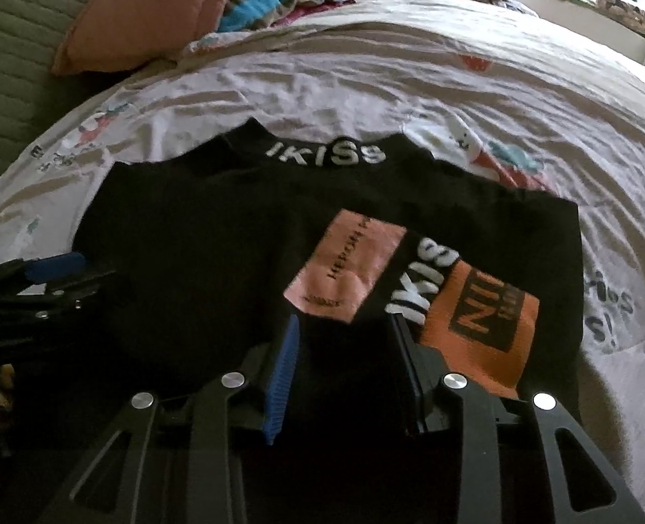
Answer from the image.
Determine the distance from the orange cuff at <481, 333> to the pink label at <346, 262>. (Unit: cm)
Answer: 7.7 centimetres
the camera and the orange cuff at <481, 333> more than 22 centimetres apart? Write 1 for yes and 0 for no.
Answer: 0
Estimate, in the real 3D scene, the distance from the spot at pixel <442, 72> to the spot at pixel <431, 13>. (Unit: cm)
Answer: 62.6 centimetres
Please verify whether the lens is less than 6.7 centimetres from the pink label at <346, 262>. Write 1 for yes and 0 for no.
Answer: 0
